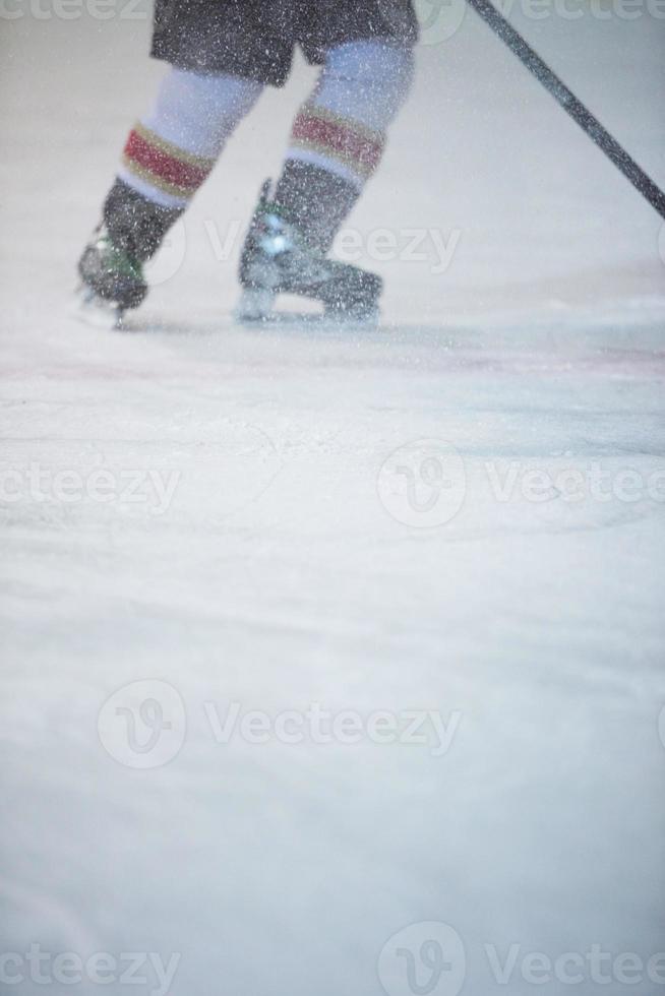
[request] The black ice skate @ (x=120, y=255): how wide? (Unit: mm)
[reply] The black ice skate @ (x=120, y=255): about 117 millimeters.
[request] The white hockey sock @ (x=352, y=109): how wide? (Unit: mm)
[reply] The white hockey sock @ (x=352, y=109): about 160 millimeters.
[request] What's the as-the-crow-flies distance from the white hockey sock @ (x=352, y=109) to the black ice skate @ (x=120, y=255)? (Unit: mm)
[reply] 543 millimeters
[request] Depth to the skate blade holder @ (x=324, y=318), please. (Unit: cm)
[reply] It's about 261.8 centimeters away.
